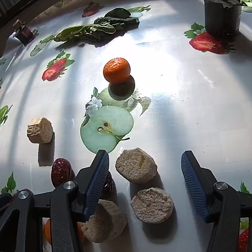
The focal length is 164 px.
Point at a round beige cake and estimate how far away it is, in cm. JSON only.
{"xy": [136, 165], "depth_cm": 10.7}
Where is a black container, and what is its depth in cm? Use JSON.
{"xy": [222, 14], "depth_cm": 17.6}
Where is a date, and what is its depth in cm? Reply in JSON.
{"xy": [61, 171], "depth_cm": 12.9}
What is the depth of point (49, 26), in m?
0.446
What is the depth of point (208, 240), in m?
0.087
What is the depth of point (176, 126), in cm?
14.8
